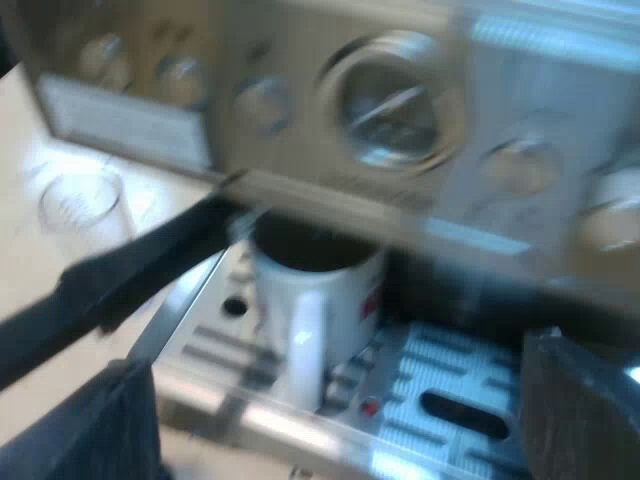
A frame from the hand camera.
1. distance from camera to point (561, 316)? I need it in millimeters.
388 millimeters
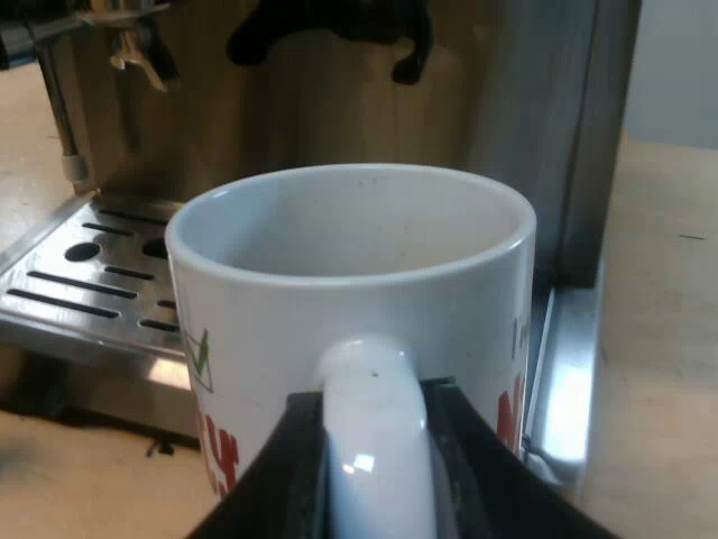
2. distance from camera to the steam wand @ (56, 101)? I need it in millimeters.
374 millimeters
